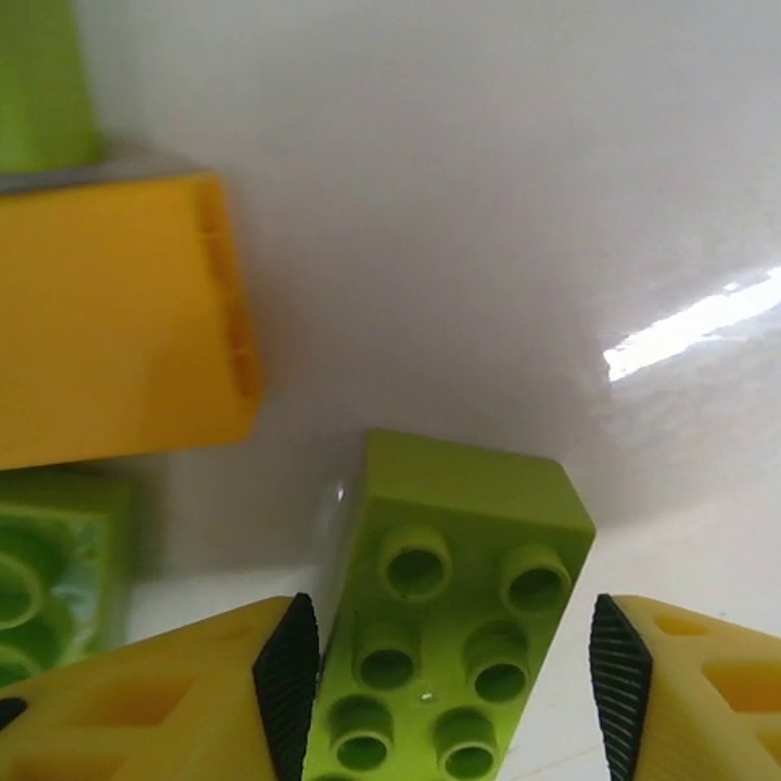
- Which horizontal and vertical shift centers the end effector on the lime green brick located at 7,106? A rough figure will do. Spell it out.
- left forty-three millimetres / up seventy millimetres
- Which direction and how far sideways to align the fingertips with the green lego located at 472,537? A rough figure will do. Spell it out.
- right two millimetres
